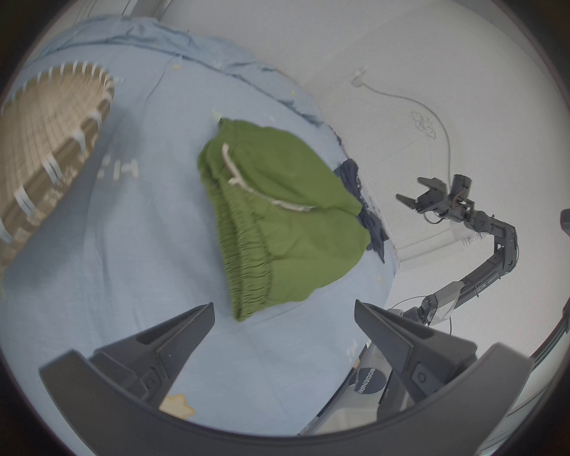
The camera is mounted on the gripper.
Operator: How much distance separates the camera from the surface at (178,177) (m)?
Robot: The surface at (178,177) sits about 0.161 meters away.
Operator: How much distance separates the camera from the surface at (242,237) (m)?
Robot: The surface at (242,237) sits about 0.135 meters away.
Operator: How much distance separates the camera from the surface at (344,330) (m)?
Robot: The surface at (344,330) sits about 0.251 meters away.
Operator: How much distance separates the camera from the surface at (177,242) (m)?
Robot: The surface at (177,242) sits about 0.137 meters away.
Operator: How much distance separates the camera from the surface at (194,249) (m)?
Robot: The surface at (194,249) sits about 0.148 meters away.
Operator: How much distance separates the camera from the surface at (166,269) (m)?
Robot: The surface at (166,269) sits about 0.120 meters away.
